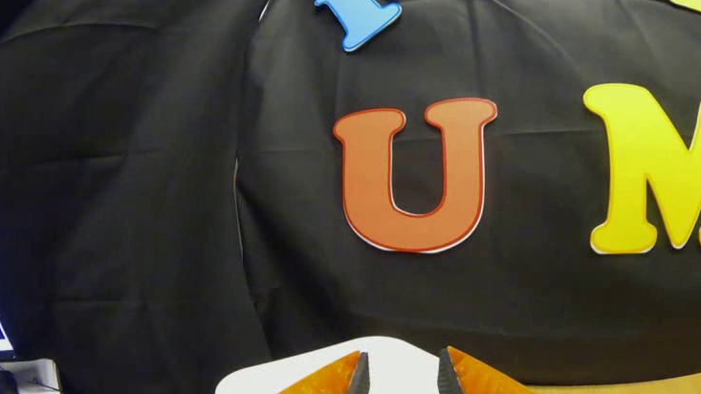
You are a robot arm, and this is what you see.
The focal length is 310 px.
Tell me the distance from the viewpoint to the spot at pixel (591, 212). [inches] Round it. It's roughly 14 inches from the lens.
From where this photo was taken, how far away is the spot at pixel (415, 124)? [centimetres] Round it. Maybe 52 centimetres.
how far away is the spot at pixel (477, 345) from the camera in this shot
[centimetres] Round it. It's about 44 centimetres away.
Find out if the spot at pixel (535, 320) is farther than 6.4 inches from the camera yes
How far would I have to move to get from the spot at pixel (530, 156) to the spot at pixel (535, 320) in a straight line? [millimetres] It comes to 306 millimetres.
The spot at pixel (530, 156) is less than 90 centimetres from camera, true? yes
